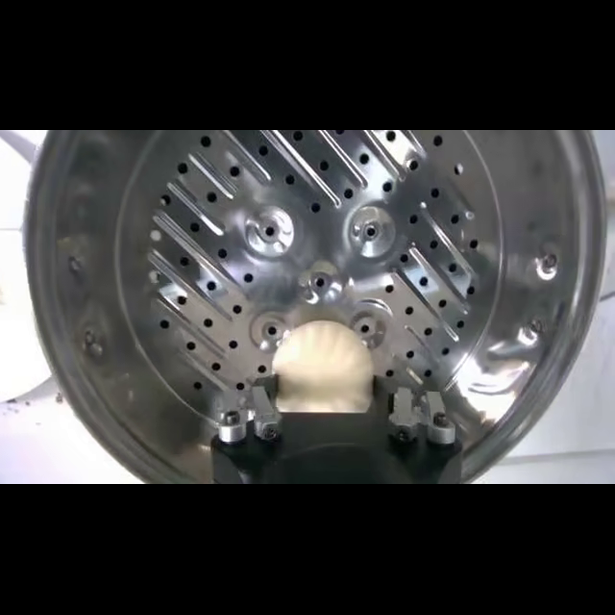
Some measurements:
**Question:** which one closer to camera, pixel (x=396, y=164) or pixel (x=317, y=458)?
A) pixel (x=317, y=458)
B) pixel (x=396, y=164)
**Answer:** A)

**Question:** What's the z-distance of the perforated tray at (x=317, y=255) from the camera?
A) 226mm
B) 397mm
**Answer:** A)

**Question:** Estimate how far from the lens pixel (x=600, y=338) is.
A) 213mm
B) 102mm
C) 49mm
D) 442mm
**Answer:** D)

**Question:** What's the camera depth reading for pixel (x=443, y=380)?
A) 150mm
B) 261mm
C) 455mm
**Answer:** B)

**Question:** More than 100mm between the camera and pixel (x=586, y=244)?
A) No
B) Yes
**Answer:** B)

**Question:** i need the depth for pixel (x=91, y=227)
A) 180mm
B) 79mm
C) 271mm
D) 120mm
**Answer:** A)

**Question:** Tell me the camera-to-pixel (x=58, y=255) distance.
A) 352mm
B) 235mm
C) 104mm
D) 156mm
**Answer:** D)

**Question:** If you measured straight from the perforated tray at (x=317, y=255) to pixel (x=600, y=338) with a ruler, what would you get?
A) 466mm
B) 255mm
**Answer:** A)

